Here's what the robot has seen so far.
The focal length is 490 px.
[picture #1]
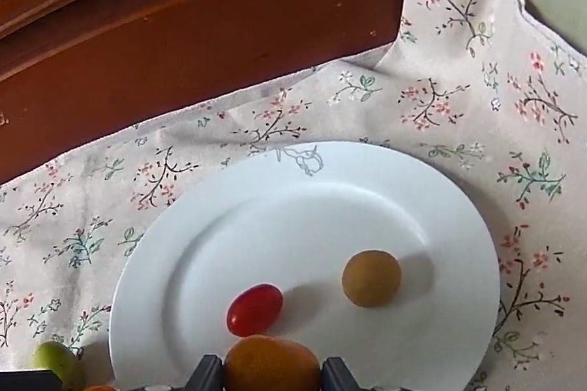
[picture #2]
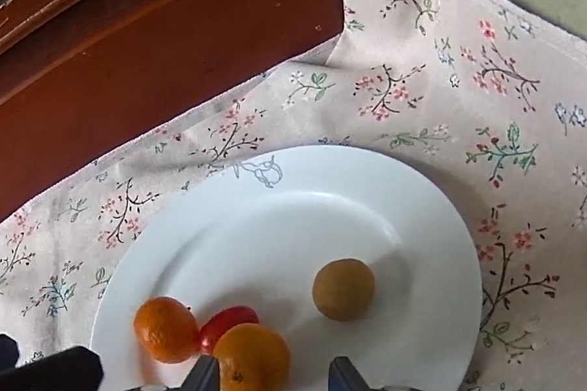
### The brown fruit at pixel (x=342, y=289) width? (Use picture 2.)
1.1 in

